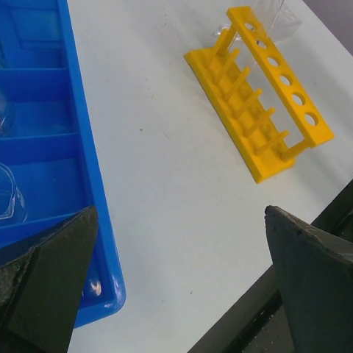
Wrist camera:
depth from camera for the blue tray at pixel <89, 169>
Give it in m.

The camera is 0.256 m from the blue tray at pixel <89, 169>.

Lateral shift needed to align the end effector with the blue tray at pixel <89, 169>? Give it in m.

That's 0.082 m left.

